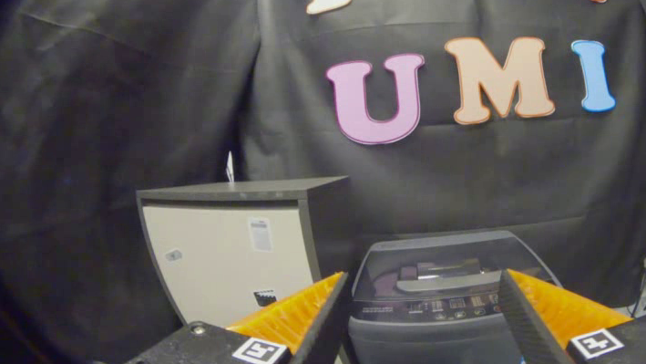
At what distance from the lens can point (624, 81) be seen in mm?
546

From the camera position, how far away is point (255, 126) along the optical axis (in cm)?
94.8

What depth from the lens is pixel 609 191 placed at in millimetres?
623

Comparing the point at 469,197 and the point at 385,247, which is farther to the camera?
the point at 469,197

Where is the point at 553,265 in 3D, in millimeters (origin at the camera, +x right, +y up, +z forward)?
(713, -347, 726)

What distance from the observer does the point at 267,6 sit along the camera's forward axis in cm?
88.6

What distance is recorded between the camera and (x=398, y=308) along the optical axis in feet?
1.455

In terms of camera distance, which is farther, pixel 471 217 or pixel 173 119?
pixel 471 217

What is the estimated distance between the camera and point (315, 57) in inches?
35.20

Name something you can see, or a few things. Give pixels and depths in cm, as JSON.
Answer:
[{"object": "cabinet", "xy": [238, 252], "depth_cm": 44.9}, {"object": "washing machine", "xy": [435, 354], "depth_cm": 39.0}]

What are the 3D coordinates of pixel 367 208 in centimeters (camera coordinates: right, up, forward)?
(13.4, -9.3, 91.0)

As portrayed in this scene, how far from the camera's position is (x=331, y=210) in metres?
0.504

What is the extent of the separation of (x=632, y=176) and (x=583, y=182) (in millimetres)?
229

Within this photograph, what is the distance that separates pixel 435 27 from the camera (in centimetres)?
74.8

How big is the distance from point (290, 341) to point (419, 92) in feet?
2.758

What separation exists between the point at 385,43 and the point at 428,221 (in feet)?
2.110

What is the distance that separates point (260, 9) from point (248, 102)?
38.2 cm
